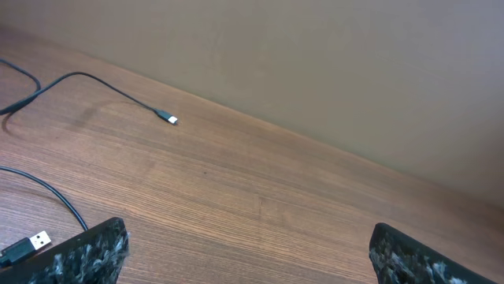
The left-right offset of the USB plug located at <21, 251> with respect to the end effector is 190 millimeters to the left.
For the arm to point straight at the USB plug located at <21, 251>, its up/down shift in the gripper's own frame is 100 millimeters down.
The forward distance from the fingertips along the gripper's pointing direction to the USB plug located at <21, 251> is 77 millimeters.
